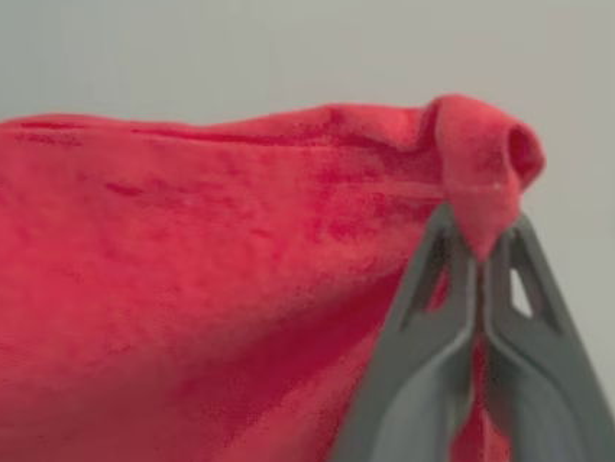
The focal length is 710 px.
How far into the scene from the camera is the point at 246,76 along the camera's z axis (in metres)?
0.37

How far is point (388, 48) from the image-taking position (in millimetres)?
328

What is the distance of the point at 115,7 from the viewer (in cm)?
39.4

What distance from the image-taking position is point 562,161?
31.8 cm

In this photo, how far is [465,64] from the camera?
1.049 feet

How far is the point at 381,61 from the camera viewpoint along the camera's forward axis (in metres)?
0.33

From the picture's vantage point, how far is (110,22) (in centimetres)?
40.0

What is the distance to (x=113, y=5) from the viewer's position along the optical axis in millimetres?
394

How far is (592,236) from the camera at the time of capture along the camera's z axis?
1.064ft
